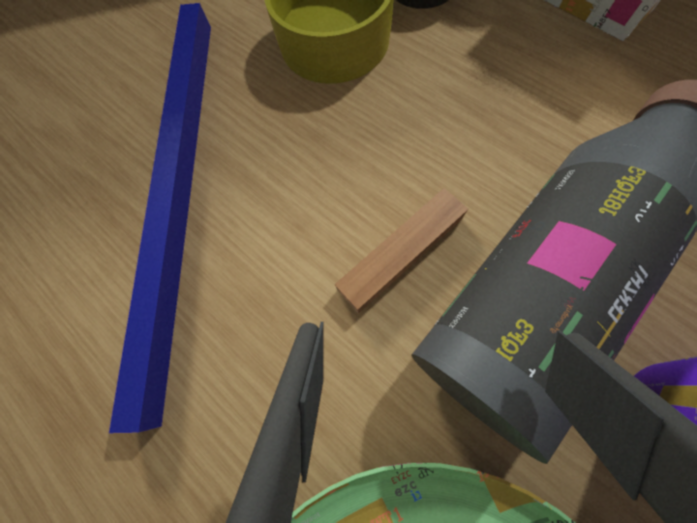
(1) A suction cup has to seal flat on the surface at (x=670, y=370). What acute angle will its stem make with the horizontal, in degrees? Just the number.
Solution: 5
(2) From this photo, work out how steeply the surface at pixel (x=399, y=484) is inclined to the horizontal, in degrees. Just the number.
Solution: 24
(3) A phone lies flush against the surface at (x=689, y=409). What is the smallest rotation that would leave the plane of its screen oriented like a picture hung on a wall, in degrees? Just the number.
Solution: 2
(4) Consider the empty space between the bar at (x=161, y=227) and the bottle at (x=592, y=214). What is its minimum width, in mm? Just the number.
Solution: 115
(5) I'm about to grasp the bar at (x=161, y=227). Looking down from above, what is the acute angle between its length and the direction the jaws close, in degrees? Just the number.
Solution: 86
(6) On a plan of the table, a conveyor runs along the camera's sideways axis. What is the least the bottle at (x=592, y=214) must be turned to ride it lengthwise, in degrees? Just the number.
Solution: 49
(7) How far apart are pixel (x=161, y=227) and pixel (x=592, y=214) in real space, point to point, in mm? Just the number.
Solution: 187
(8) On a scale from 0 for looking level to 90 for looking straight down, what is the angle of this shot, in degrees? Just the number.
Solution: 72
